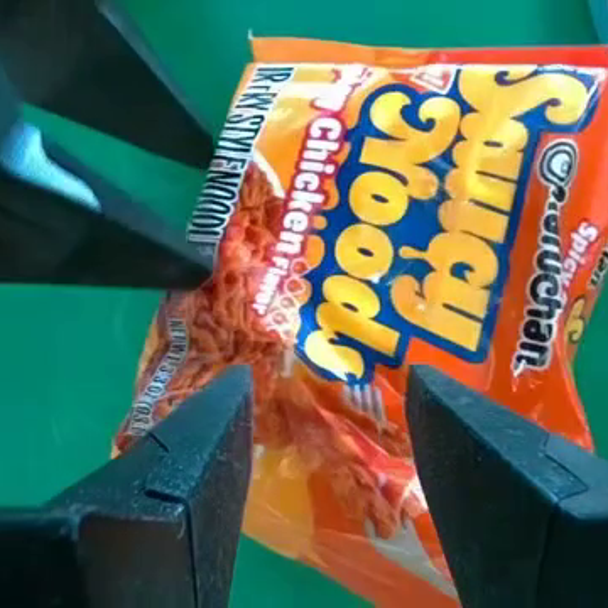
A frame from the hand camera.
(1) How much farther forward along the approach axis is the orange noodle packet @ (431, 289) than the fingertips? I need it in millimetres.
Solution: 17
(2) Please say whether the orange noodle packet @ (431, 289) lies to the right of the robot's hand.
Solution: yes
